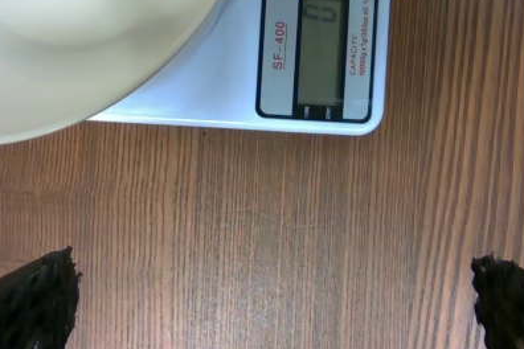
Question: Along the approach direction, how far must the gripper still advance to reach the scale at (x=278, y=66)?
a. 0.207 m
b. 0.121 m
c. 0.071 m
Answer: b.

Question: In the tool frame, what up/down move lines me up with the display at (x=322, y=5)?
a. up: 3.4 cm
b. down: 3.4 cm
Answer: a.

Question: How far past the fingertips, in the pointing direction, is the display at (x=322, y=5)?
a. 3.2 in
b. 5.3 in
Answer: b.

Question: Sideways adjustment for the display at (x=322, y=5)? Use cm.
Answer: Right: 1.7 cm.

